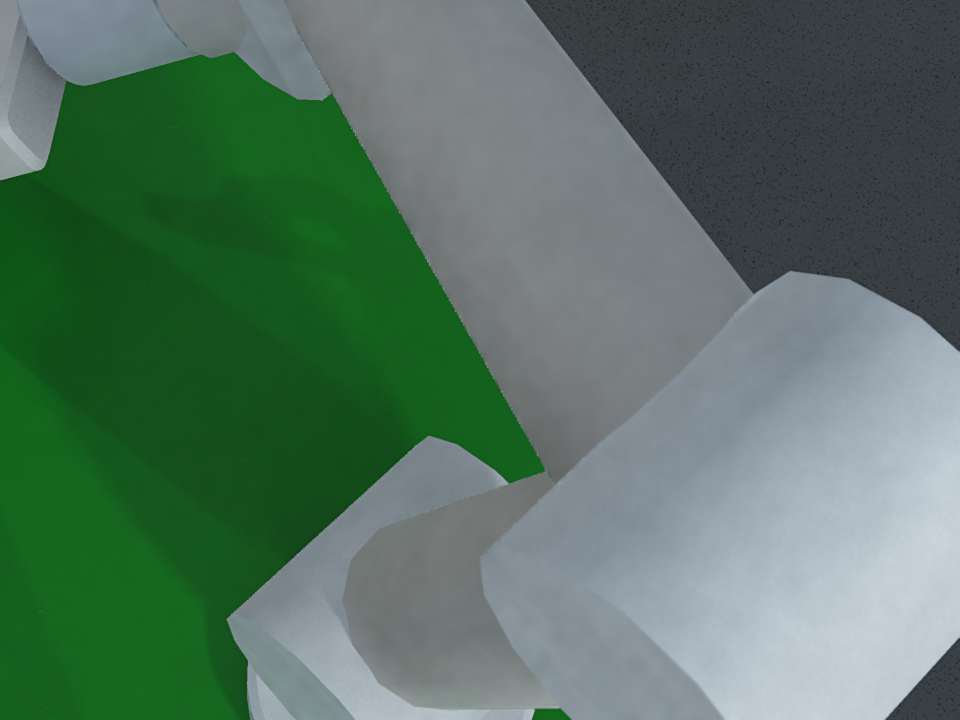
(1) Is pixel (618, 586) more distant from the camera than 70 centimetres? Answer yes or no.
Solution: no
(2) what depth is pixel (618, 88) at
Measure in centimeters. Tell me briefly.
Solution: Looks like 197.2 centimetres.
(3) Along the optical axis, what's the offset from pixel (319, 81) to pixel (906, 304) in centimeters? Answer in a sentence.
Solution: It's 113.3 centimetres farther away.
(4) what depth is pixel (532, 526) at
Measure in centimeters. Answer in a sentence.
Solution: That's 47.8 centimetres.
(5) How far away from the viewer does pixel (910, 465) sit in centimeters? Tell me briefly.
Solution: Approximately 46.9 centimetres.
